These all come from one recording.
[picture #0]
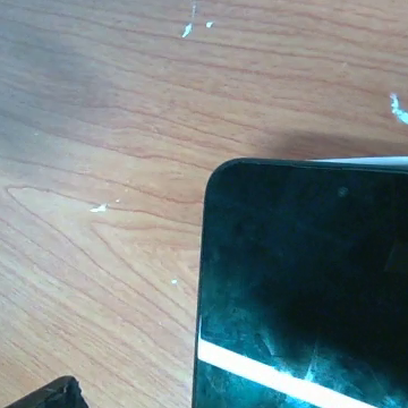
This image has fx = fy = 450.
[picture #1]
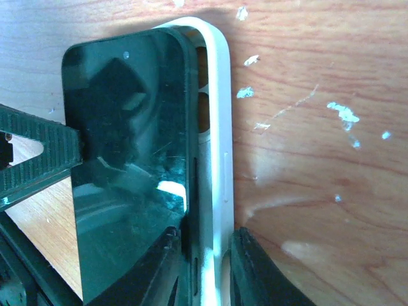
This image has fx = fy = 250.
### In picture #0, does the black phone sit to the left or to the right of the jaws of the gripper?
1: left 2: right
2

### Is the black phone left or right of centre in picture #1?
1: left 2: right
1

